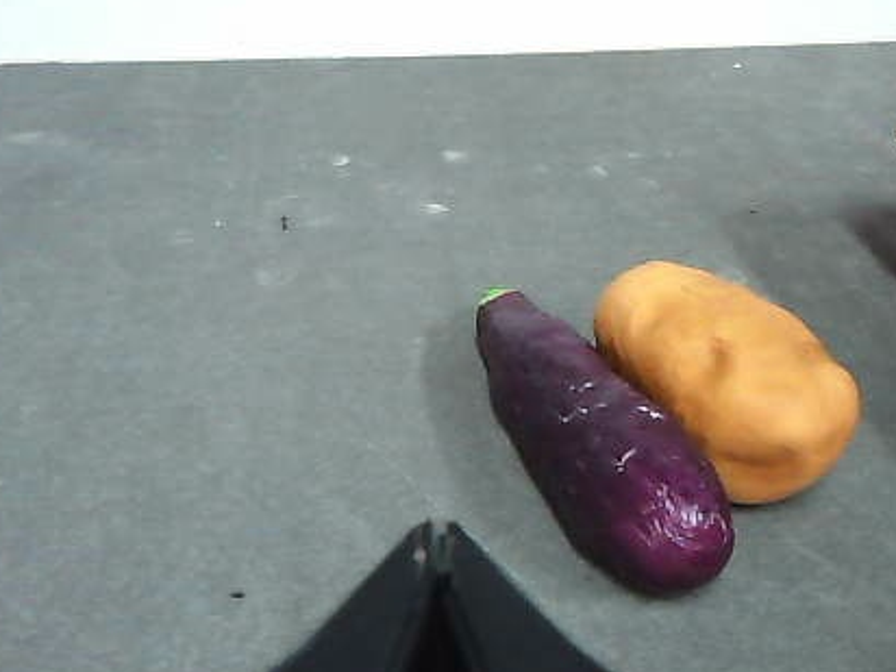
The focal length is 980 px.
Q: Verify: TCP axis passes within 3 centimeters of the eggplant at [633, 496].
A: nope
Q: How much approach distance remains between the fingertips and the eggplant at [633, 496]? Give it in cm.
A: That'd be 12.3 centimeters.
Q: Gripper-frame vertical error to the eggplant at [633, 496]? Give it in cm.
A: Move the gripper 5.8 centimeters down.
